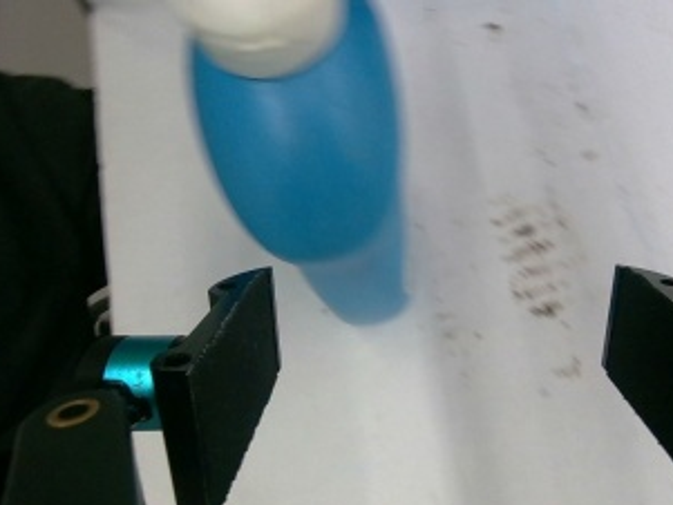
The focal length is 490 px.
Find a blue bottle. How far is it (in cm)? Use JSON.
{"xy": [300, 128], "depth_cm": 10.8}
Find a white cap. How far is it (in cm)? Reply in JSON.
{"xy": [264, 39], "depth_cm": 9.5}
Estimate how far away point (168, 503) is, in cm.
25.1
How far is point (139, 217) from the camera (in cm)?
29.1
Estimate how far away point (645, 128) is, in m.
0.285
